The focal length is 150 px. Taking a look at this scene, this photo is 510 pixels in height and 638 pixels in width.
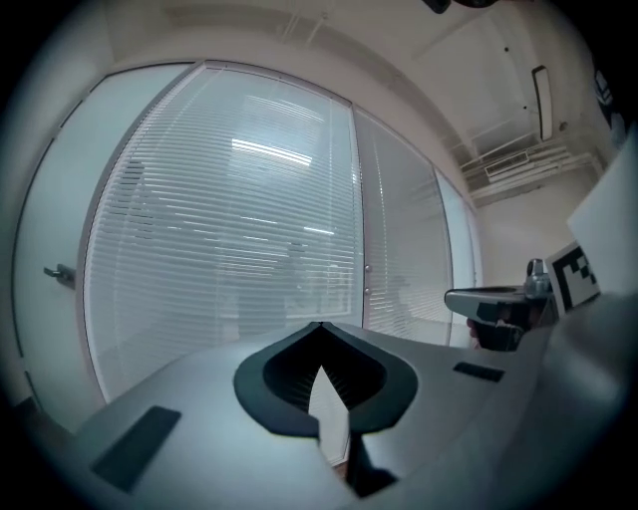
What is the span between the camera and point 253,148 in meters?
0.47

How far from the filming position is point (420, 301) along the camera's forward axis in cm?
78.3

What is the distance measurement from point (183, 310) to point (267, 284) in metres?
0.26

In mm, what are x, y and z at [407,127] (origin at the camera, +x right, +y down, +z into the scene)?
(934, -1346, 1181)

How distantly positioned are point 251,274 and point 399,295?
0.69 meters

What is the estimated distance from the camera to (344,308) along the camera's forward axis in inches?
21.89

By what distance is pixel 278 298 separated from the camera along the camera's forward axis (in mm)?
456

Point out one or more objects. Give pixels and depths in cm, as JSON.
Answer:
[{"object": "blinds", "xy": [230, 250], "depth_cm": 40.9}]

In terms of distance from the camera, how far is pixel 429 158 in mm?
1251

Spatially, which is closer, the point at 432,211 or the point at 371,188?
the point at 371,188

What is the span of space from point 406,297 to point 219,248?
864mm

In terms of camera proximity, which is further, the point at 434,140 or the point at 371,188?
the point at 434,140

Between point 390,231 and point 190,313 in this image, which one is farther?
point 390,231

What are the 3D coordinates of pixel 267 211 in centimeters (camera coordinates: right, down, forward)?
(-17.2, -13.8, 47.5)

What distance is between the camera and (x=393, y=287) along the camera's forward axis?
0.69m

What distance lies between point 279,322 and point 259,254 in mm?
224

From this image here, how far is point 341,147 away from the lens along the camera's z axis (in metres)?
0.67

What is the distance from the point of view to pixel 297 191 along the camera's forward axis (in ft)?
1.75
